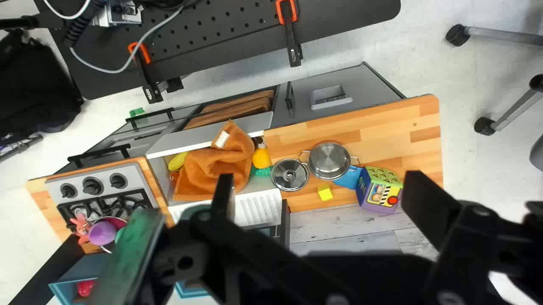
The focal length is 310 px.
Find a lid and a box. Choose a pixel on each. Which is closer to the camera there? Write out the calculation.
Lid: pixel (289, 170), depth ≈ 78.7 cm
Box: pixel (379, 187), depth ≈ 69.4 cm
Depths: 69.4 < 78.7
Closer: box
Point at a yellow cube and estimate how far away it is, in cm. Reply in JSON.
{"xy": [325, 192], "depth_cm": 77.5}
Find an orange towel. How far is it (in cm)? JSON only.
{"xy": [214, 161], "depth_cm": 79.7}
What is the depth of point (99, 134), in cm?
146.0
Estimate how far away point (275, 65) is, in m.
1.274
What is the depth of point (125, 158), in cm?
85.1
